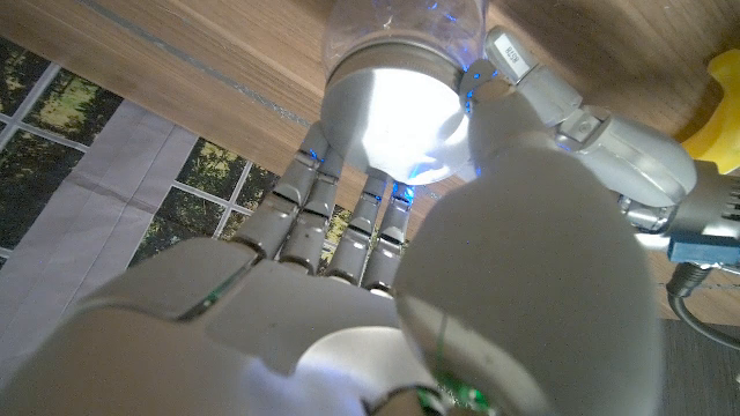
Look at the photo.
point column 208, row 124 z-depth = 48.7 cm
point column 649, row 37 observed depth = 18.2 cm
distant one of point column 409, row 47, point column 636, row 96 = point column 636, row 96
